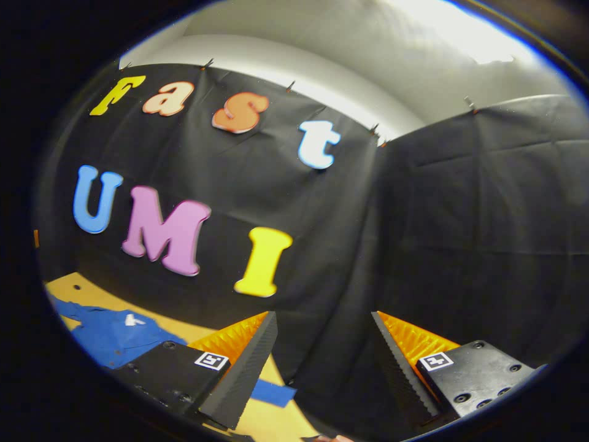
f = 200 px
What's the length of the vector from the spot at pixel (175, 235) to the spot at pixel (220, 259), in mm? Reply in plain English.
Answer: Measured point to point, the spot at pixel (175, 235) and the spot at pixel (220, 259) are 204mm apart.
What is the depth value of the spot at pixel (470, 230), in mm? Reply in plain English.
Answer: Along the camera's viewing axis, the spot at pixel (470, 230) is 393mm out.
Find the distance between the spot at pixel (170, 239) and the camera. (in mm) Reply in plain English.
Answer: The spot at pixel (170, 239) lies at roughly 628mm from the camera.
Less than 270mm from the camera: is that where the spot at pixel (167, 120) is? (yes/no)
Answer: No
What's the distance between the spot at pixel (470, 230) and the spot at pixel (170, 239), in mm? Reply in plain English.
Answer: In the real scene, the spot at pixel (470, 230) and the spot at pixel (170, 239) are separated by 984mm, point to point.
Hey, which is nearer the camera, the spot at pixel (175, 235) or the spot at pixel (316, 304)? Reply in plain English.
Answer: Looking at the spot at pixel (175, 235) and the spot at pixel (316, 304), the camera sits closer to the spot at pixel (175, 235).
